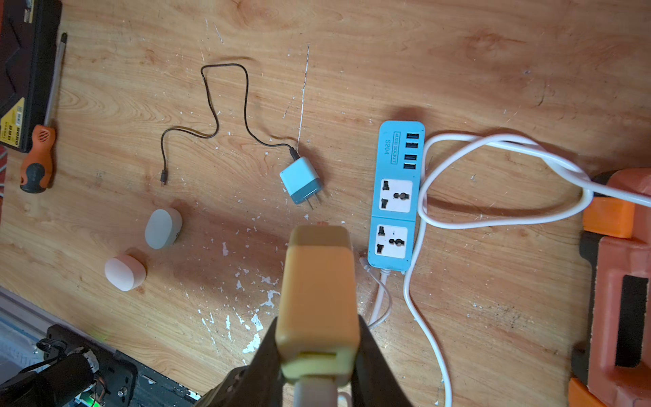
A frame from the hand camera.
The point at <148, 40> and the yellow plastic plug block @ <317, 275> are 46.5 cm apart.
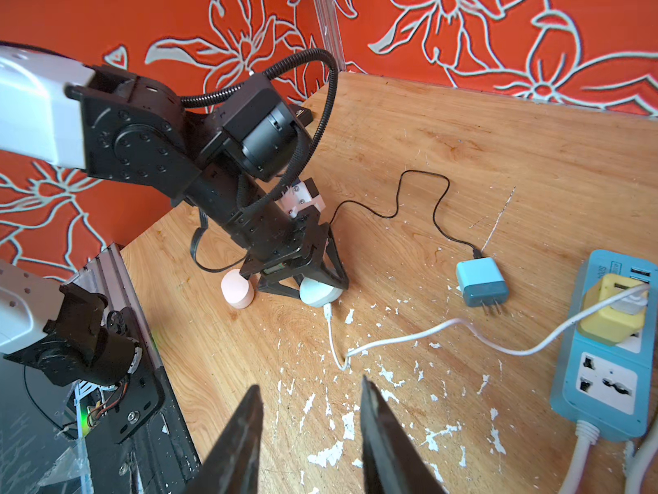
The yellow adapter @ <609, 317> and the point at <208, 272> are 49.2 cm apart.
